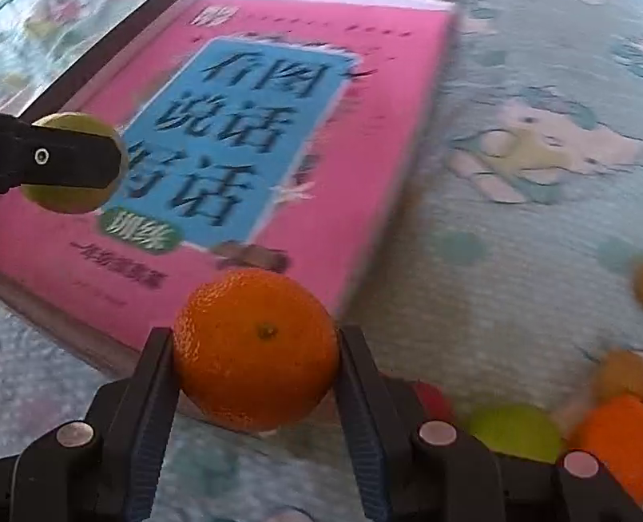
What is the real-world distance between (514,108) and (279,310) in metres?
0.227

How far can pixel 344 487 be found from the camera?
0.545 ft

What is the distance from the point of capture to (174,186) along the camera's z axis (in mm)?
244

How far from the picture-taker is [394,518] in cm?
7.1

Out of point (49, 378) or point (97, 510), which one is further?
point (49, 378)

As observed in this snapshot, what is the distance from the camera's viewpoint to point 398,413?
0.090 metres

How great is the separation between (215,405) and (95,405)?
27 mm

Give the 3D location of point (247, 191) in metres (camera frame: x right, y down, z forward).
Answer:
(-0.036, -0.034, 0.237)

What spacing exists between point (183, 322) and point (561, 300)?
166 mm

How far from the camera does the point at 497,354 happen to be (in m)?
0.191

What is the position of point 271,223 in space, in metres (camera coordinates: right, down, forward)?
(-0.023, -0.017, 0.226)

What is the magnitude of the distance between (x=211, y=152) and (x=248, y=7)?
16.3cm

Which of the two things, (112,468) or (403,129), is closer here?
(112,468)

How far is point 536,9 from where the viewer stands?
33.4 cm

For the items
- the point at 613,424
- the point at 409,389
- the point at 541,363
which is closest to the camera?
the point at 409,389

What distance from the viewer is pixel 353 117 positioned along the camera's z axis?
26.1 cm

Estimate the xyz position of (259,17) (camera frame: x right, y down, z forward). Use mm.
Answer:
(-43, -183, 335)

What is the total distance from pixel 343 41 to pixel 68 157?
0.740 feet

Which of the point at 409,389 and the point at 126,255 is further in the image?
the point at 126,255

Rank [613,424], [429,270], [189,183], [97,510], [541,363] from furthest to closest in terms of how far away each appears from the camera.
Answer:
[189,183] → [429,270] → [541,363] → [613,424] → [97,510]

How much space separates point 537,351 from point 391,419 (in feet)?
0.423

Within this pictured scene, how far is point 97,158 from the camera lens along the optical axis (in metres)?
0.149

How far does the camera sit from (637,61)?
0.957 ft
